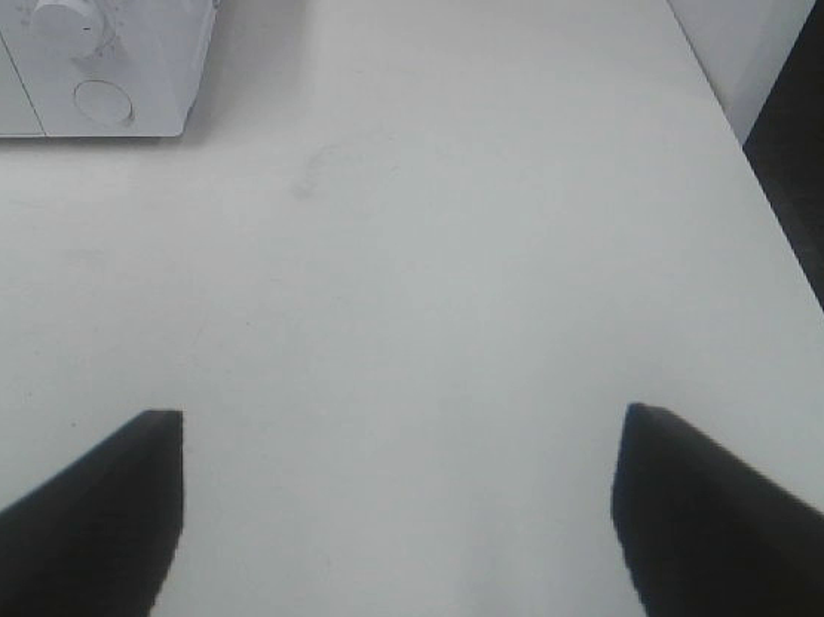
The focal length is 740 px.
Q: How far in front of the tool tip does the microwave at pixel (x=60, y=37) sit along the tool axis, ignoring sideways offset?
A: That'd be 0.353 m.
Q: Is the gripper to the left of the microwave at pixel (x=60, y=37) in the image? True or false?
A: false
